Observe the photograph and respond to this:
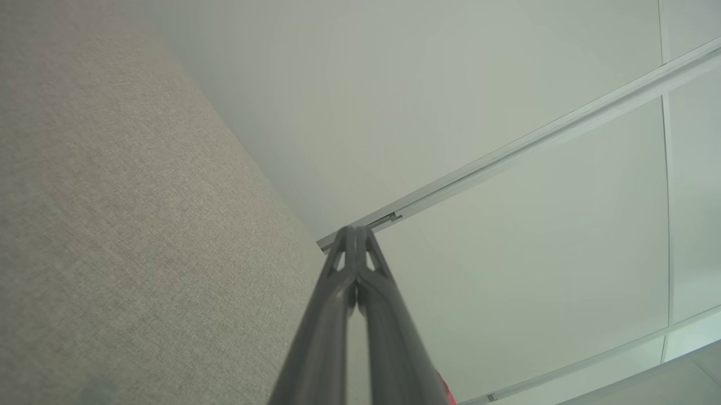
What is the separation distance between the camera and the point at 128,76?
0.244 metres

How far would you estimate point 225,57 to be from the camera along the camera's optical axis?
0.586m

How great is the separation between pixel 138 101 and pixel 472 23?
25.75 inches

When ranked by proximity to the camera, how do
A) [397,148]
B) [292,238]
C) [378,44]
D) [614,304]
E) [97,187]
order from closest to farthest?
[97,187] → [292,238] → [378,44] → [397,148] → [614,304]

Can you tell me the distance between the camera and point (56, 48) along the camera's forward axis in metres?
0.186

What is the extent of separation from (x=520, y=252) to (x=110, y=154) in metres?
1.006

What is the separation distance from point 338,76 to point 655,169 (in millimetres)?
985

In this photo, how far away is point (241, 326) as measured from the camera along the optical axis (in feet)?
0.726

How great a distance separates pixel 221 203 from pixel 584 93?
0.877 m

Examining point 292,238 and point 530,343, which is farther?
point 530,343

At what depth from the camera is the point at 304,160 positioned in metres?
0.703

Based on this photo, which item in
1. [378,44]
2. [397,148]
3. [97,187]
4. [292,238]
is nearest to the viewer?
[97,187]

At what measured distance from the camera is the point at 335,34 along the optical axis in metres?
0.587

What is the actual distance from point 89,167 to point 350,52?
0.567 metres

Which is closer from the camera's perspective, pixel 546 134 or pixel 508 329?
pixel 546 134

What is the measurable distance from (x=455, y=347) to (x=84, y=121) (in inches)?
46.25

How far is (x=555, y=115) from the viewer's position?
0.709 metres

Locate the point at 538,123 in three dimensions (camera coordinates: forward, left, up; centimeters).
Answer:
(71.6, -46.9, 24.2)

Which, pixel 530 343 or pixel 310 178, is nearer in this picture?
pixel 310 178

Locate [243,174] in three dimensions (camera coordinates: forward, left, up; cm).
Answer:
(35.3, 15.0, 5.2)

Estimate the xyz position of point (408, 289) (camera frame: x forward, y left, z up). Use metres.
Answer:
(0.921, -0.161, -0.249)

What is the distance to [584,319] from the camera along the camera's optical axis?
1.038 meters

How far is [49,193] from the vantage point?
143 mm
